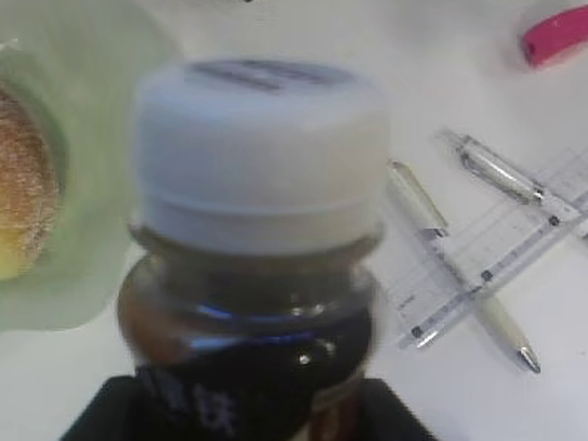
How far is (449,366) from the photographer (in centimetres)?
40.3

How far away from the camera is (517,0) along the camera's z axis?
1.480 ft

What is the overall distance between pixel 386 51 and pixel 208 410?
0.37 meters

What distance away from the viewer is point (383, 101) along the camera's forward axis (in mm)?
425

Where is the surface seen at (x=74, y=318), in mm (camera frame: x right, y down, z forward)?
(-115, 52, 375)

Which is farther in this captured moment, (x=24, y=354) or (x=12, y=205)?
(x=24, y=354)

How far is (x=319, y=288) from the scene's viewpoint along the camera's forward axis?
0.09m

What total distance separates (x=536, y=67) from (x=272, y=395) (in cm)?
39.4

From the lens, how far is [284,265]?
8.4cm

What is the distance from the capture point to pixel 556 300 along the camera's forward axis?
41.9cm

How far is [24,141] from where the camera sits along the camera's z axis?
0.34 meters

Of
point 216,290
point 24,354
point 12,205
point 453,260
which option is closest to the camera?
point 216,290

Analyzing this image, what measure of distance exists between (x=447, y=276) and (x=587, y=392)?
98 mm

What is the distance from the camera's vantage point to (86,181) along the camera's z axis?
38.8cm

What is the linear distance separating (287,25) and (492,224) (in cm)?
16.1

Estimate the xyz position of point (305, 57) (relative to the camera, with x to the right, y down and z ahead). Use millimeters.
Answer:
(6, -93, 423)

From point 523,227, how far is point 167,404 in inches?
14.14

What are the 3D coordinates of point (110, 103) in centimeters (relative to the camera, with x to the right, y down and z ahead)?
(-9.8, -6.3, 38.8)

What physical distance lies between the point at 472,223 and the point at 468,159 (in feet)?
0.12

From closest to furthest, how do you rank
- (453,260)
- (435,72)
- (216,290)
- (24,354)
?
1. (216,290)
2. (24,354)
3. (453,260)
4. (435,72)

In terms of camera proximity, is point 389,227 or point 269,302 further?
point 389,227

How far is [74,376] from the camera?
0.37m

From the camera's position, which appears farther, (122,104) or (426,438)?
(122,104)
